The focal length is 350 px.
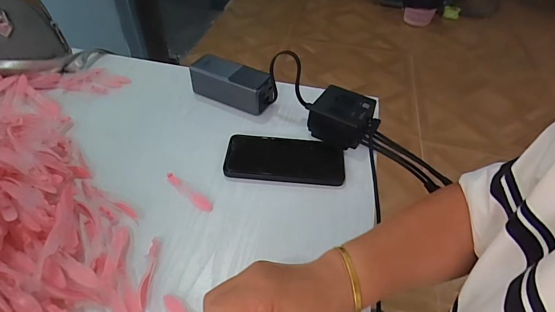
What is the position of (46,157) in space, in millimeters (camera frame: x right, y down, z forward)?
(-275, 2, 420)

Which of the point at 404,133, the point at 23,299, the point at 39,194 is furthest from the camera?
the point at 404,133

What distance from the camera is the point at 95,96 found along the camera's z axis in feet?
1.888

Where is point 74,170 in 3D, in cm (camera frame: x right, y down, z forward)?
(-25.4, 1.8, 44.1)

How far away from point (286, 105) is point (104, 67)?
0.324 meters

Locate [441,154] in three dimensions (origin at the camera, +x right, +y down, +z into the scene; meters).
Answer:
(0.864, -0.008, 1.815)

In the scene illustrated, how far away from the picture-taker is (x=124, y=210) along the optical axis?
0.407 metres

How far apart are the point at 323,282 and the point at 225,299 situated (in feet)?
0.261

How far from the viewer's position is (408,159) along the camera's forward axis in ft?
1.649

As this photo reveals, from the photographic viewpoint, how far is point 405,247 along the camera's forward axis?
319 millimetres

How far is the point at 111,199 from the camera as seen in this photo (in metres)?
0.415

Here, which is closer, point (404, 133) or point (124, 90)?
point (124, 90)

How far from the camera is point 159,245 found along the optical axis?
382 mm

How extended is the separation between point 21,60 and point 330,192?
0.520m

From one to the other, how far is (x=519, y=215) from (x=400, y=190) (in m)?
1.248

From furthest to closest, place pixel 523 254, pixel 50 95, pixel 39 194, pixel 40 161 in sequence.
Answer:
pixel 50 95 → pixel 40 161 → pixel 39 194 → pixel 523 254

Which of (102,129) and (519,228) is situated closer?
(519,228)

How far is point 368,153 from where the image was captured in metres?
0.496

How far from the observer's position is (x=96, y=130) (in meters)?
0.577

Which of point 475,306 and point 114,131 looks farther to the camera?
point 114,131

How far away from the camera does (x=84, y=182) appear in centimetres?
43.0

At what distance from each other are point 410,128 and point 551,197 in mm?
1746

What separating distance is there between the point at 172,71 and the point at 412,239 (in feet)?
1.640
